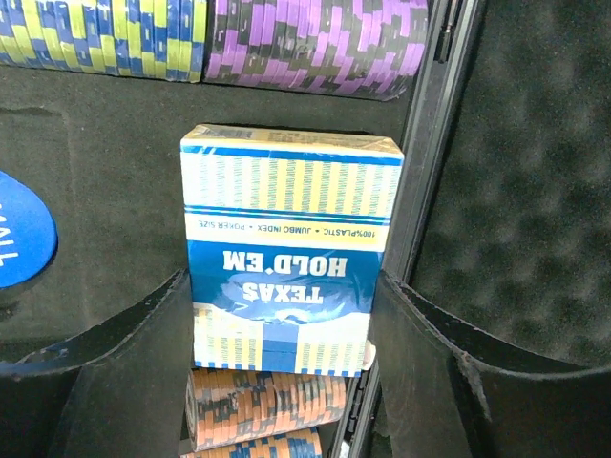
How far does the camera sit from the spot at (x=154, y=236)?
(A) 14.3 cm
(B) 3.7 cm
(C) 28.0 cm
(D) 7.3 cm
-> (A)
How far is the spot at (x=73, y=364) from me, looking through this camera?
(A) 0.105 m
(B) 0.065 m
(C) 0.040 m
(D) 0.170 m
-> (B)
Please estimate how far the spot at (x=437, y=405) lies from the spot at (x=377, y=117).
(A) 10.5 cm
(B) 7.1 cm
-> (A)
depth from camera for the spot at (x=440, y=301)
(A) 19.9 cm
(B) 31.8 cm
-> (A)
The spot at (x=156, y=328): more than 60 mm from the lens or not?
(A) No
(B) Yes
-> (B)
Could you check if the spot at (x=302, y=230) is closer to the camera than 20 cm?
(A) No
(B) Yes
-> (B)
